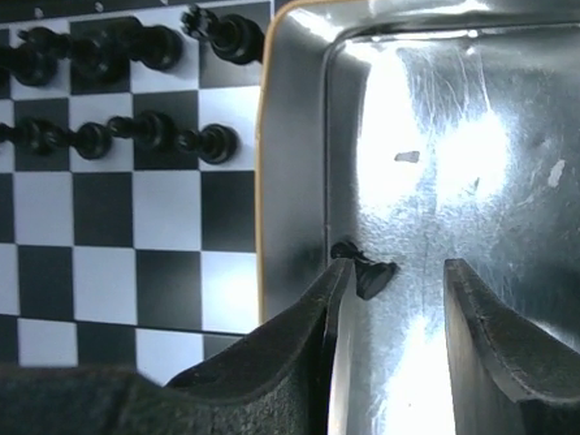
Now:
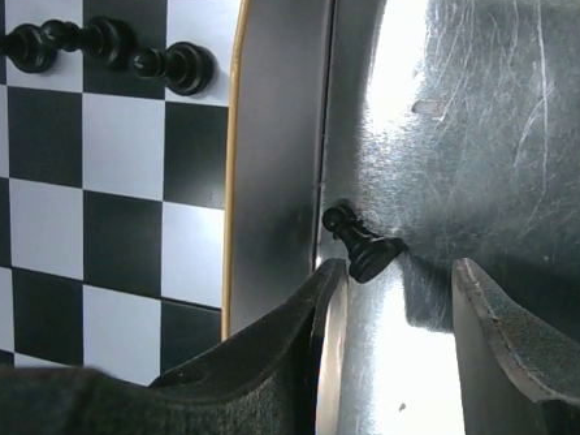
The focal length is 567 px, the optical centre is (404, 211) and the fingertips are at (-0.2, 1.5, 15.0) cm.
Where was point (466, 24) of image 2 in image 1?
[428, 90]
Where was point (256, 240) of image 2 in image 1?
[281, 269]
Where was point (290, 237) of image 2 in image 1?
[305, 271]
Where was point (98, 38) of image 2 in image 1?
[147, 127]
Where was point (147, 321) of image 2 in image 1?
[191, 353]
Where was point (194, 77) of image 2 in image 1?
[222, 150]
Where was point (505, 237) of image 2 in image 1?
[476, 252]
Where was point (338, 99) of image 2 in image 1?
[336, 156]
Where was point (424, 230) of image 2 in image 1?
[412, 253]
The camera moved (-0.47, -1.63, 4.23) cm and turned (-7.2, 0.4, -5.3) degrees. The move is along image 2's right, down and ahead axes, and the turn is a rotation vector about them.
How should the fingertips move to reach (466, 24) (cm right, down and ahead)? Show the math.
In image 1: (428, 90)
Lens distortion: small
Corrected for the turn = (428, 90) rotated by (7.2, -0.4, 5.3) degrees = (440, 16)
Parallax in x = 440 - 466 = -26 px
Pixels from centre = 440 - 404 = 36 px
Depth = (focal length * move right - pixels from centre * move ahead) / parallax = (567 * (-0.47) - 36 * 4.23) / (-26) = (-266.49 - 152.28) / (-26) = -418.77 / (-26) = 16.1 cm
Right of the camera = (x - centre x) * depth / focal length = (466 - 404) * 16.1 / 567 = 1.8 cm
Down from the camera = (y - centre y) * depth / focal length = (24 - 211) * 16.1 / 567 = -5.3 cm
Offset = (right, down, depth) - fingertips = (1.8, -5.3, 16.1) - (-0.2, 1.5, 15.0) = (2.0, -6.8, 1.1) cm
Would closing now pinch that exact spot? no
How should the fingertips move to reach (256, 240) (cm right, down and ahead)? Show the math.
In image 1: (281, 269)
Lens distortion: small
Corrected for the turn = (281, 269) rotated by (7.2, -0.4, 5.3) degrees = (276, 186)
Parallax in y = 186 - 240 = -54 px
Pixels from centre = 186 - 211 = -25 px
Depth = (focal length * move down - pixels from centre * move ahead) / parallax = (567 * (-1.63) - (-25) * 4.23) / (-54) = (-924.21 - (-105.75)) / (-54) = -818.46 / (-54) = 15.2 cm
Right of the camera = (x - centre x) * depth / focal length = (256 - 404) * 15.2 / 567 = -4.0 cm
Down from the camera = (y - centre y) * depth / focal length = (240 - 211) * 15.2 / 567 = 0.8 cm
Offset = (right, down, depth) - fingertips = (-4.0, 0.8, 15.2) - (-0.2, 1.5, 15.0) = (-3.8, -0.7, 0.2) cm
Would closing now pinch that exact spot? maybe
